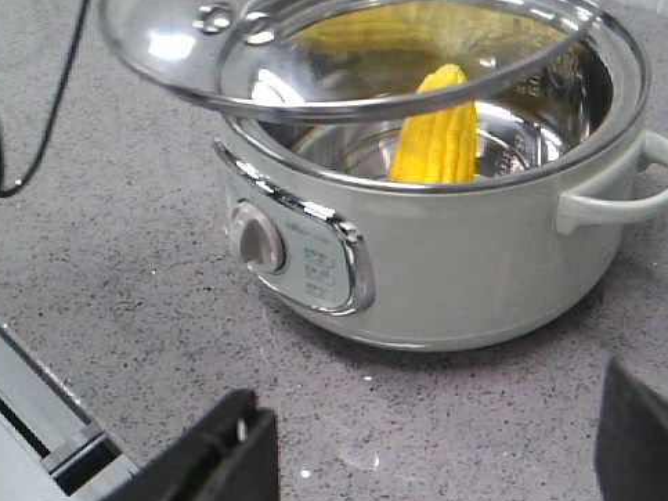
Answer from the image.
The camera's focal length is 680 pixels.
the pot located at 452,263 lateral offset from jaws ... Right: 1.1 centimeters
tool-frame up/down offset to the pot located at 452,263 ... Down: 5.0 centimeters
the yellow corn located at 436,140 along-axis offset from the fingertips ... 29.0 centimeters
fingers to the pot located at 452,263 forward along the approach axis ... 20.2 centimeters
